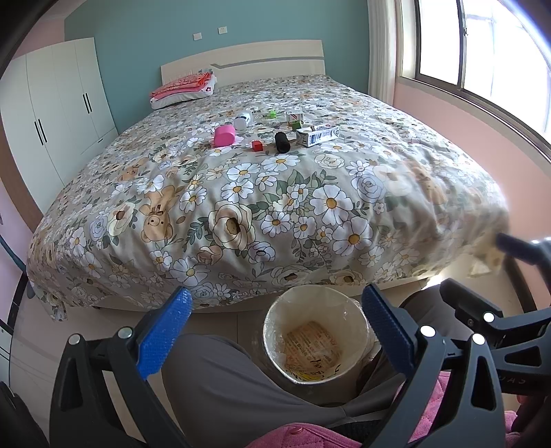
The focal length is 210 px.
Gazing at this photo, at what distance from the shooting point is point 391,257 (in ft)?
1.44

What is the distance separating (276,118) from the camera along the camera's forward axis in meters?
0.72

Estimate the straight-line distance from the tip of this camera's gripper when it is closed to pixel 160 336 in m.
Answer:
0.08

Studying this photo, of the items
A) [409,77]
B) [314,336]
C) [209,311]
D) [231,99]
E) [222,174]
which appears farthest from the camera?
[409,77]

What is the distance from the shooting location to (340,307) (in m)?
0.50

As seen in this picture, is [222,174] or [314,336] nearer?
[222,174]

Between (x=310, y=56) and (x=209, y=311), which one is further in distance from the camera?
(x=310, y=56)

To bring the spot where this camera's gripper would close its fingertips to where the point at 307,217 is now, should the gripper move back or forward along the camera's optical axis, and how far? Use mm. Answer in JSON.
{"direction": "forward", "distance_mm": 232}

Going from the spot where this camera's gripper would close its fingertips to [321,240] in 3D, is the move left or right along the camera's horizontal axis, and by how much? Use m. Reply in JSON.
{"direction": "right", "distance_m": 0.079}

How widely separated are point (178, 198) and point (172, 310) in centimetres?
36.9

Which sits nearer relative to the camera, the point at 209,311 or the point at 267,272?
the point at 267,272

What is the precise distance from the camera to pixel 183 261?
0.36 metres

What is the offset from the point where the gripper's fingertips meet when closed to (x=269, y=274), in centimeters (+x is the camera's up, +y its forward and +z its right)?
(-5.7, 29.1, -1.7)

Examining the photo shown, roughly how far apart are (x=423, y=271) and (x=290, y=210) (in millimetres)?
433

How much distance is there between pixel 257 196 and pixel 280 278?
0.18 meters

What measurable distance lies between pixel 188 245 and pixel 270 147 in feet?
1.08

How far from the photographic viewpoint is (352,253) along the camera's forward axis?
0.39 m

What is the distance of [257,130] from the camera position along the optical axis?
25.63 inches

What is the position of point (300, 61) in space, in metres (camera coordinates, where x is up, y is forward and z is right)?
(1.773, 1.708, 0.236)

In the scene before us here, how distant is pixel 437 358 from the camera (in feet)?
0.16

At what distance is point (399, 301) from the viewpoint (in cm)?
72.9

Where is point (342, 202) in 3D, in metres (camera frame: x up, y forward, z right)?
(0.049, 0.363, 0.115)

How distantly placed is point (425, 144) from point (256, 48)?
2.05 m

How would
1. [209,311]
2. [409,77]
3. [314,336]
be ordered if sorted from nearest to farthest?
[314,336]
[209,311]
[409,77]

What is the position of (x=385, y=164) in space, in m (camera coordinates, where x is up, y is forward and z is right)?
(0.146, 0.414, 0.243)

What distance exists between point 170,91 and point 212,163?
171.3cm

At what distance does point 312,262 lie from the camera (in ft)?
1.31
